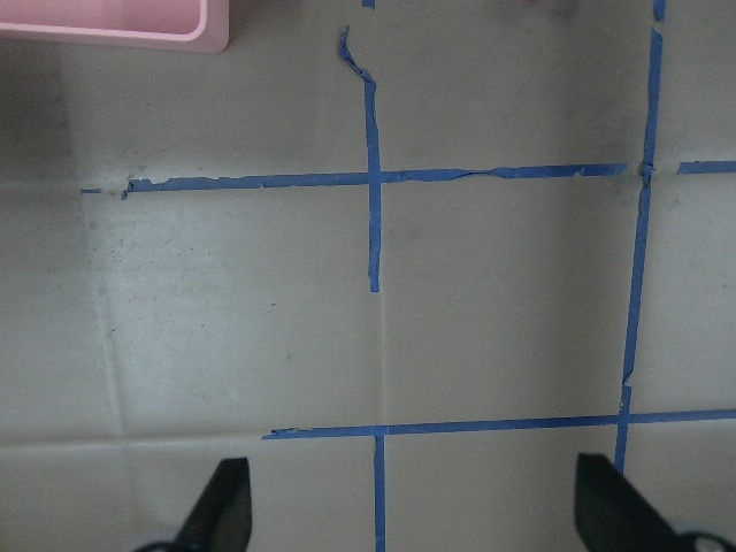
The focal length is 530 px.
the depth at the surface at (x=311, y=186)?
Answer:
45.6 centimeters.
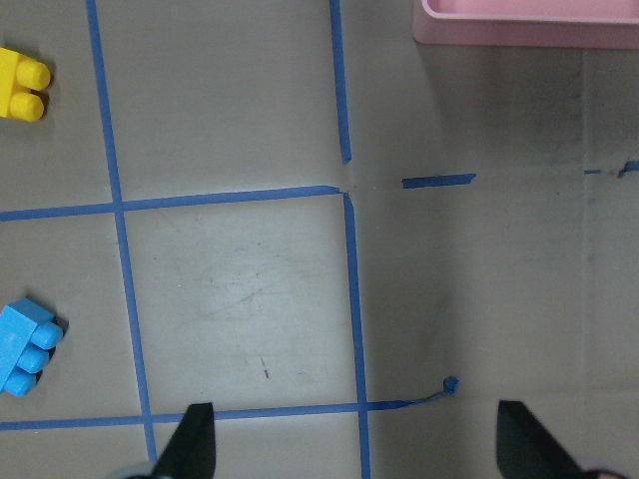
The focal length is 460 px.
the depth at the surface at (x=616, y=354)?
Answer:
49.2 centimeters.
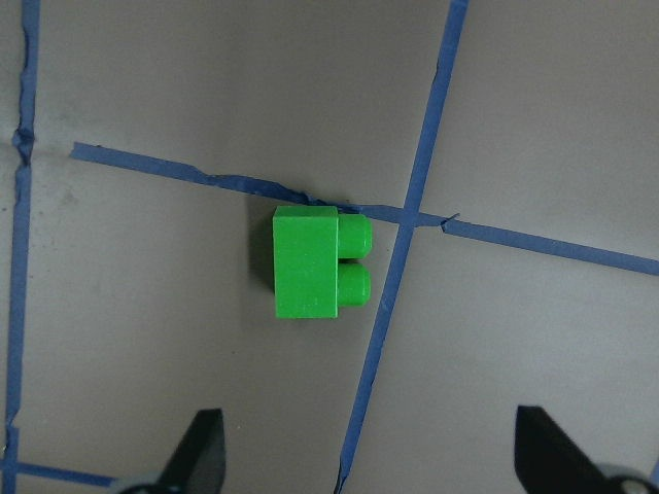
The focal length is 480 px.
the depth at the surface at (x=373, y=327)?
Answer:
32.0 centimeters.
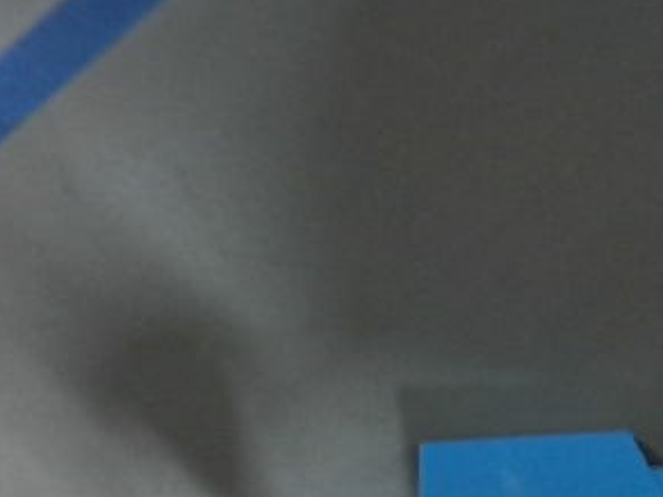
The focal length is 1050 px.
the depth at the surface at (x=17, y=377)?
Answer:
17.8 centimeters.
